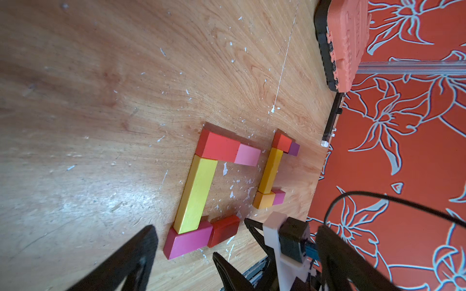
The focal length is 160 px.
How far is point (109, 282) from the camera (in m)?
0.062
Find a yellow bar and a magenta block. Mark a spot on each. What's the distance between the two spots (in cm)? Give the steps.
Yellow bar: at (203, 166), depth ≈ 19.6 cm
Magenta block: at (185, 243), depth ≈ 20.2 cm
Gap across the image ≈ 9.3 cm
Depth gap = 20.2 - 19.6 = 0.6 cm
Total distance = √(gap across the image² + depth gap²) = √(9.3² + 0.6²) = 9.3 cm
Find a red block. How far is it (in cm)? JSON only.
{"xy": [225, 226], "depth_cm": 26.2}
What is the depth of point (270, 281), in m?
0.218
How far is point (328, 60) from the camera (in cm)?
39.8
